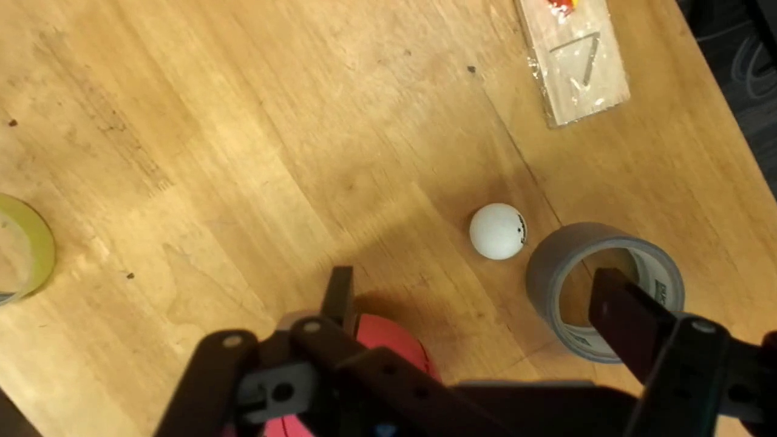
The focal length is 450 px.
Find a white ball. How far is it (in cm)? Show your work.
Pixel: (497, 231)
Edges: (468, 231), (527, 231)
Size in the image = 527 − 468 = 59 px
True size ≈ 4.0 cm
Depth = focal length × true size ÷ size in the image = 450 × 4.0 ÷ 59 = 30.5 cm
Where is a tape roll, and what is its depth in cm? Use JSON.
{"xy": [542, 274], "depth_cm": 31.0}
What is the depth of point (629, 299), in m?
0.137
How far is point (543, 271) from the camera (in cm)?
31.1
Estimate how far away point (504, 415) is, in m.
0.088
